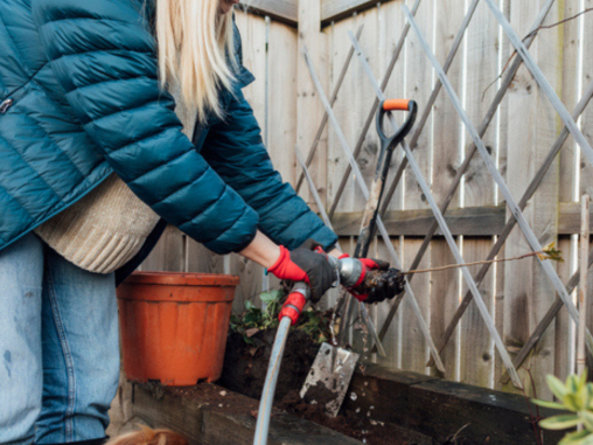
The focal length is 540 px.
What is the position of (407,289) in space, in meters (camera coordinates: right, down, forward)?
(0.48, 0.29, 2.27)

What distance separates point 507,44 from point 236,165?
3.66 ft

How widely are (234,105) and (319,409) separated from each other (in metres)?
1.13

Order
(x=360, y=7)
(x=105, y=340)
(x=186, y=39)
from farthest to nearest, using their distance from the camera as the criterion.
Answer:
(x=360, y=7) → (x=105, y=340) → (x=186, y=39)

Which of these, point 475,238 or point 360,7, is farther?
point 360,7

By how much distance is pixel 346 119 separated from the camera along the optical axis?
271 cm

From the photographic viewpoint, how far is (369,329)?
255 cm

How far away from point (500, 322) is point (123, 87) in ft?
5.03

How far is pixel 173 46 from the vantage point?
4.24ft

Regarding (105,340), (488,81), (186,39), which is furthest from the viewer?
(488,81)

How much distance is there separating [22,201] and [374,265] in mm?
909

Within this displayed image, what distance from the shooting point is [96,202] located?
54.3 inches

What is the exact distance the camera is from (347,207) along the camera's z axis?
2.71m

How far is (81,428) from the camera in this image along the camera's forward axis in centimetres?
150

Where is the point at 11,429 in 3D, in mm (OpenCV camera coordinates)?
(-616, 452, 1255)

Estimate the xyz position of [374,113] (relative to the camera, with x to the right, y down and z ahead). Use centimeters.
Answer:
(36, -50, 246)

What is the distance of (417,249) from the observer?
233 cm

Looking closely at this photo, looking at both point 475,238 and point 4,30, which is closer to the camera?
point 4,30

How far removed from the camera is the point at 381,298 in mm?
1556

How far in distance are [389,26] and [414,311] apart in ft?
4.33

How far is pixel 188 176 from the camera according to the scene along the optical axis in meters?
1.23

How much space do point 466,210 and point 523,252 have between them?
32cm

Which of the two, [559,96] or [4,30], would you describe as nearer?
[4,30]
